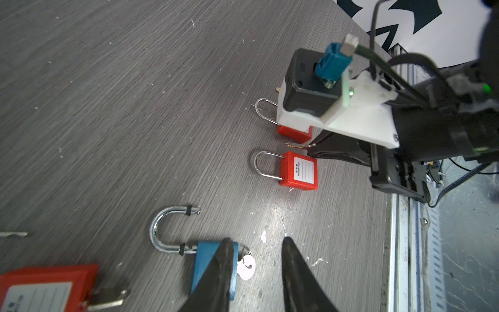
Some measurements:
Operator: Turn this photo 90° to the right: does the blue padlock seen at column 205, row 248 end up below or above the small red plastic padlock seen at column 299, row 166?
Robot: above
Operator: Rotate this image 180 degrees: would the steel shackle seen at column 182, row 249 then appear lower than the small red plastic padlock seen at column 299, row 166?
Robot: no
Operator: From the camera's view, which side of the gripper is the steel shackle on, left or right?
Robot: left
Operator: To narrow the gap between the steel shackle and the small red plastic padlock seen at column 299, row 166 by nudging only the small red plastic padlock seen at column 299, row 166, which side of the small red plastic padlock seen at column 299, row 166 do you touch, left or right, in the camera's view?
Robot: right
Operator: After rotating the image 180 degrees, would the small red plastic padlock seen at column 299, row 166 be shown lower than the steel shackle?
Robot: yes
